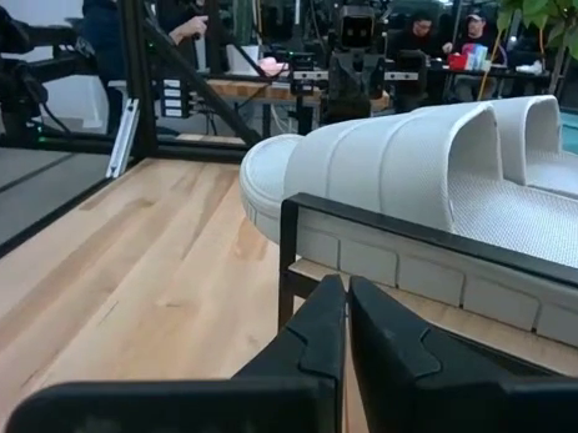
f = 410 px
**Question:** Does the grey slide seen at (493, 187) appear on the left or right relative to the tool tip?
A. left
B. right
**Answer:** B. right

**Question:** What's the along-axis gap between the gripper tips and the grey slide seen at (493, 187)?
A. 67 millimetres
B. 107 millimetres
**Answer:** B. 107 millimetres

